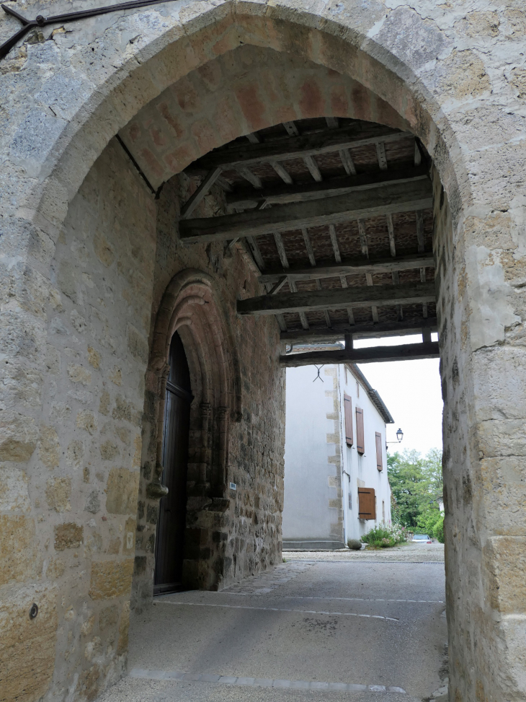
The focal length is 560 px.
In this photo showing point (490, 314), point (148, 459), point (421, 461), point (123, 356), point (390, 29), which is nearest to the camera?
point (490, 314)

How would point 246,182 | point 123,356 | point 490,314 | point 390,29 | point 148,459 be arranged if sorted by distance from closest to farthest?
point 490,314 → point 390,29 → point 123,356 → point 148,459 → point 246,182

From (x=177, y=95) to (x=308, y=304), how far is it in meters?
3.57

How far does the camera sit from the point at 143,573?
3.74m

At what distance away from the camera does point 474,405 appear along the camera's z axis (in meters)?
1.58

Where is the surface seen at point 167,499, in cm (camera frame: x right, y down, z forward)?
(-84, 131, 497)

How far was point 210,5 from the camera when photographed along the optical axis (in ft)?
7.06

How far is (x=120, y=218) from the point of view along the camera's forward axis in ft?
9.07

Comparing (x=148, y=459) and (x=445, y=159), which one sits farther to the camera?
(x=148, y=459)

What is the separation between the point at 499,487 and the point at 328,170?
3887mm

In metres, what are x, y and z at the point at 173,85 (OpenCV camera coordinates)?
(-0.44, -1.31, 2.79)

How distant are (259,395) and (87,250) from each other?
487 centimetres

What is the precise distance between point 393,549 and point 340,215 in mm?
10616

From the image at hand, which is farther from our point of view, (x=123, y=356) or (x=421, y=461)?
(x=421, y=461)

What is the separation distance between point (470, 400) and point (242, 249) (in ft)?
16.6

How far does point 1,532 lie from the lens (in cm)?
186

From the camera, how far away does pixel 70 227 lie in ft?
7.71

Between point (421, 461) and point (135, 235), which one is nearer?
point (135, 235)

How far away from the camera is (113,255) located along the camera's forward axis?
2684 mm

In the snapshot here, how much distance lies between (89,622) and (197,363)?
340cm

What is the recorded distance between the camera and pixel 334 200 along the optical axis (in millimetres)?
4520

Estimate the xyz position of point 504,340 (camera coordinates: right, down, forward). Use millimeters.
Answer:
(677, -30, 1578)

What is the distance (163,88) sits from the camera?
2.31 metres
